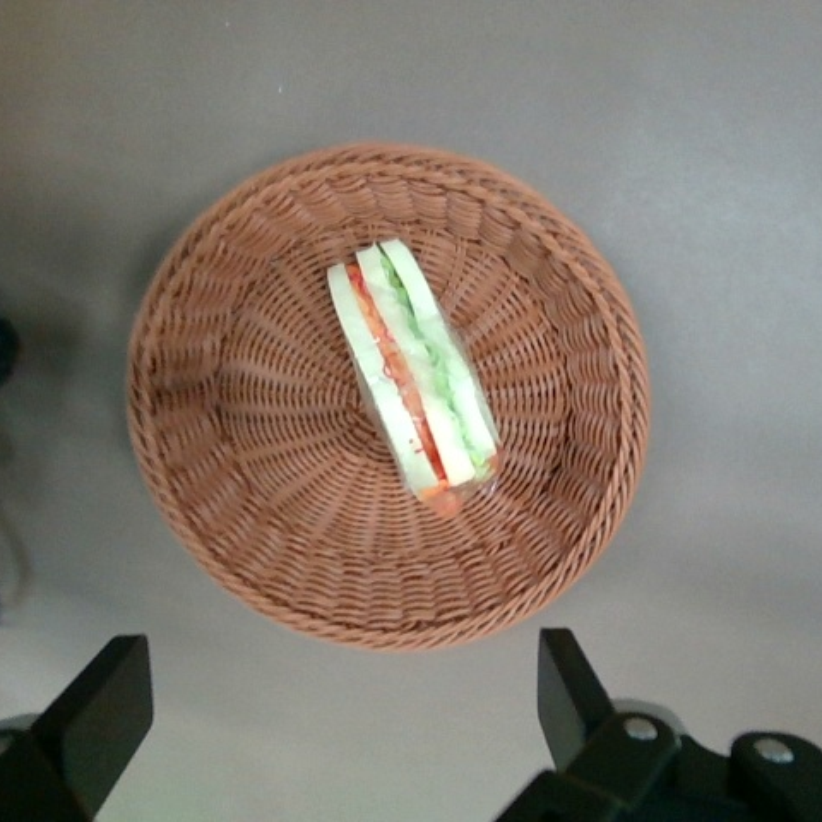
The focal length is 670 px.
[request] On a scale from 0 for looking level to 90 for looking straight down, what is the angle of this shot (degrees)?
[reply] 73 deg.
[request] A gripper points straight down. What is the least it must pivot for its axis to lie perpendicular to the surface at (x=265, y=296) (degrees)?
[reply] 5 deg.
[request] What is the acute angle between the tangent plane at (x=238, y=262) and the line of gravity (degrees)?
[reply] 29 deg.
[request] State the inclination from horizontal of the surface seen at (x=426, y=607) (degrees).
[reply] 62 deg.
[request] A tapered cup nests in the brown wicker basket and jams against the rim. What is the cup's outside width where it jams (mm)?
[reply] 272 millimetres.
